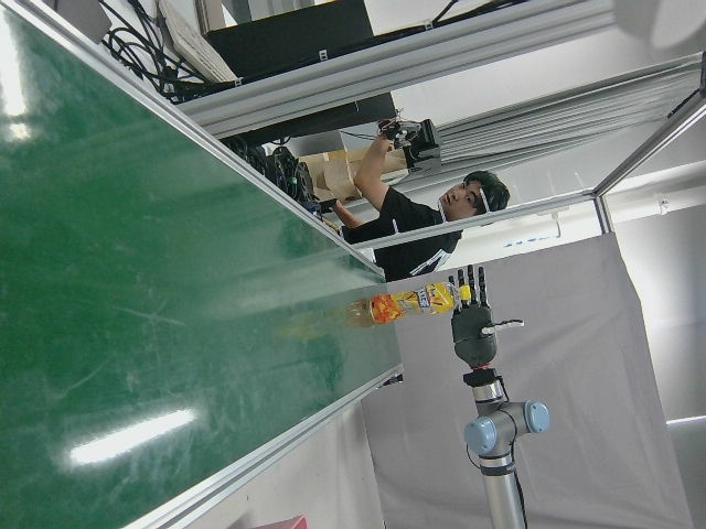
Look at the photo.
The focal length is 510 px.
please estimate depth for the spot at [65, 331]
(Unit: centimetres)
~22.9 cm
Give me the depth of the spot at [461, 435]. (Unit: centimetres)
~161.7 cm
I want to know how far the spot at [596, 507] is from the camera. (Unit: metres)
~1.531 m
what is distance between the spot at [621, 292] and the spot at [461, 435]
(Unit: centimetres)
~67.0 cm
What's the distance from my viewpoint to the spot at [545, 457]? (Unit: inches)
~62.1 in
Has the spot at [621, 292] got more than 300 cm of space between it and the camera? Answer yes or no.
no
